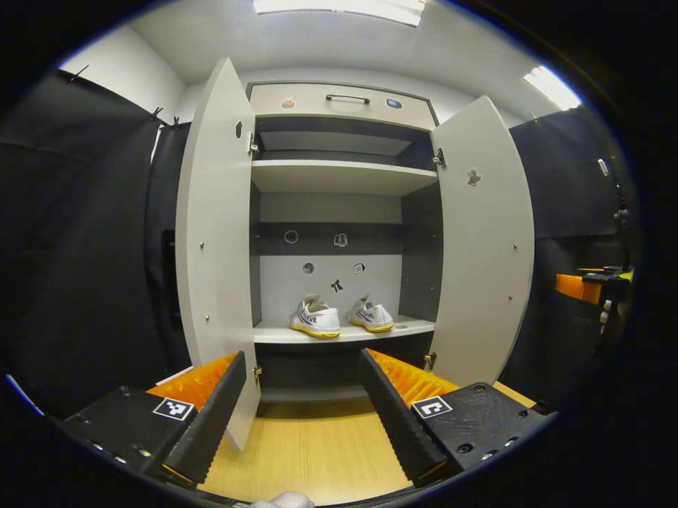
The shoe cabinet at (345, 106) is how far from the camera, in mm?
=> approx. 462 millimeters
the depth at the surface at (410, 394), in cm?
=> approx. 8.7 centimeters
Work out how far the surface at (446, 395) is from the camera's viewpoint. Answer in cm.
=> approx. 7.3 centimeters
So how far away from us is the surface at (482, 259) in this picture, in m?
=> approx. 0.389 meters
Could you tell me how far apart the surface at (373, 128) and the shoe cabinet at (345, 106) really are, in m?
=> approx. 0.107 meters
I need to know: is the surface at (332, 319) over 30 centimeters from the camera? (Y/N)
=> Y
